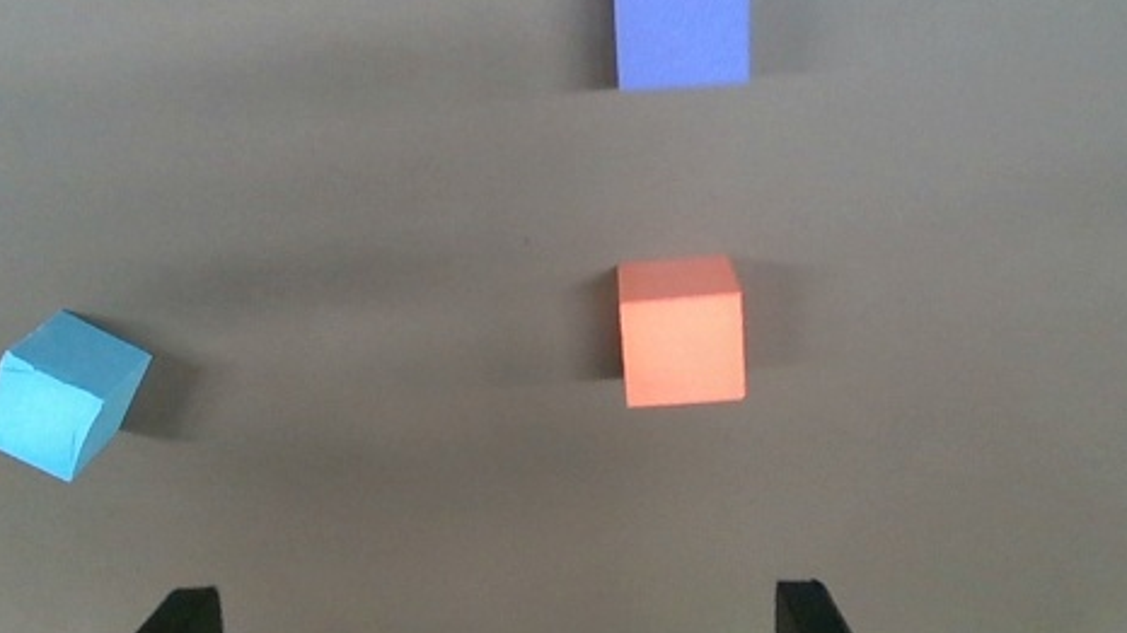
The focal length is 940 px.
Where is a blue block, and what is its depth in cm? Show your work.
Position in the image: (68, 375)
Edge pixels: (27, 463), (92, 326)
Span in the image = sqrt((92 - 27)**2 + (463 - 326)**2) = 152 px
Real span ~ 8.3 cm
Depth = focal length * real span / span in the image = 940 * 8.3 / 152 = 51.3 cm
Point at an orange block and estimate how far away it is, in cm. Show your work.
Position in the image: (683, 308)
Edge pixels: (677, 259), (687, 401)
Span in the image = sqrt((687 - 677)**2 + (401 - 259)**2) = 142 px
Real span ~ 7.8 cm
Depth = focal length * real span / span in the image = 940 * 7.8 / 142 = 51.6 cm
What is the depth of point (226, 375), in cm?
56.9
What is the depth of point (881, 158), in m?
0.509
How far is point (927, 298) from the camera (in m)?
0.536
